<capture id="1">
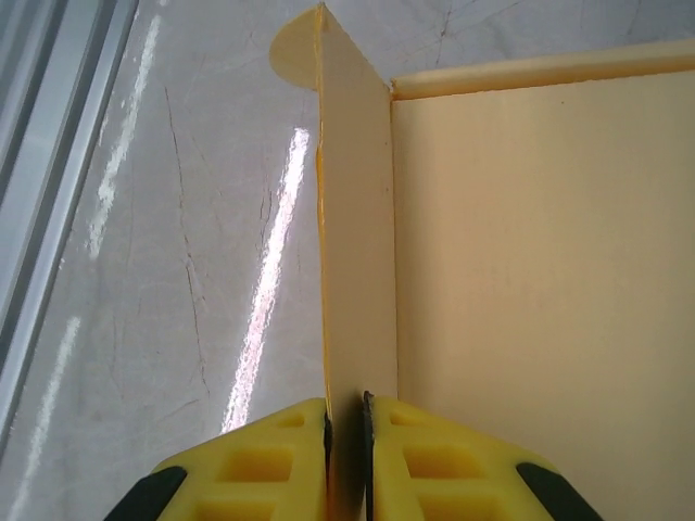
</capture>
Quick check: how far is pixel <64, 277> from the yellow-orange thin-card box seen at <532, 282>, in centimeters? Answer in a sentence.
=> The yellow-orange thin-card box seen at <532, 282> lies at a distance from pixel <64, 277> of about 19.3 cm.
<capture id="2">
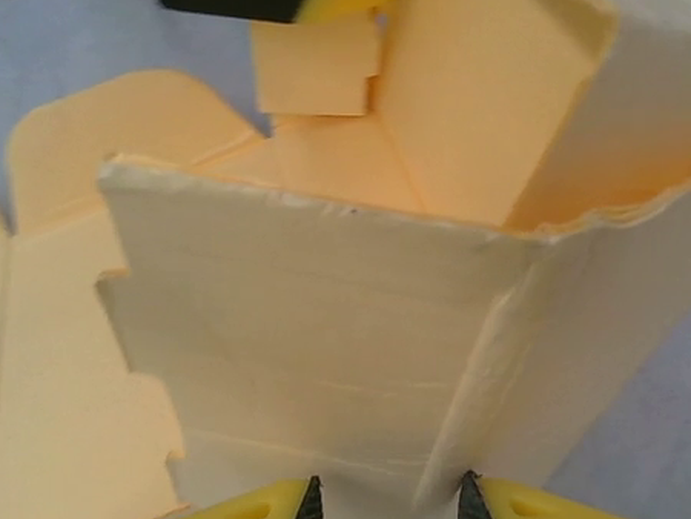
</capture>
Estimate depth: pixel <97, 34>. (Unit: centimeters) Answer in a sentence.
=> From where the picture was taken, pixel <97, 34> is about 28.7 cm away.
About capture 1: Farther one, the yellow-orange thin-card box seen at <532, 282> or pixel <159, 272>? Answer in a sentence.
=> From the camera's viewpoint, the farther of the yellow-orange thin-card box seen at <532, 282> and pixel <159, 272> is pixel <159, 272>.
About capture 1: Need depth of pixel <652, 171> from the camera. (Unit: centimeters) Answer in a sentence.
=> The distance between the lens and pixel <652, 171> is 13.2 cm.
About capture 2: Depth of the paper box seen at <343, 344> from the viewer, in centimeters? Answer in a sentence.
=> The picture puts the paper box seen at <343, 344> at a depth of 7.7 cm.
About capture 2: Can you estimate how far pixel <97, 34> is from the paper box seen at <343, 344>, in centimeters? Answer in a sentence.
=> The paper box seen at <343, 344> and pixel <97, 34> are 26.4 cm apart.
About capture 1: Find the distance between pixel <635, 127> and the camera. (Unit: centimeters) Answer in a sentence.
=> Seen from the camera, pixel <635, 127> lies at a depth of 13.5 cm.
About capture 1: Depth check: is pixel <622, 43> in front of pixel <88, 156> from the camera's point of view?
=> Yes.
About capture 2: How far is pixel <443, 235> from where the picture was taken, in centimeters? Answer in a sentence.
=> Relative to the camera, pixel <443, 235> sits at a depth of 6.3 cm.
